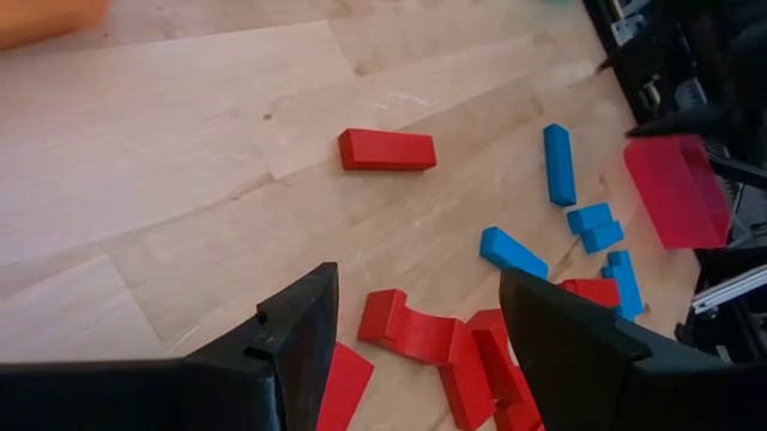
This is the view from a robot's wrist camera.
Question: If the blue block at pixel [555, 132] were pushed farther away from the gripper in the camera view, which side of the gripper would it end up on, left or right?
Answer: right

Question: If a scanner read this picture from top to bottom, which of the blue block at pixel [555, 132] or the small rectangular block at pixel [590, 217] would get scanned first?
Answer: the blue block

Question: If y coordinates were measured upward from the bottom edge of the photo, which of the small rectangular block at pixel [590, 217] or the blue block at pixel [555, 132] would have the larger y?
Answer: the blue block

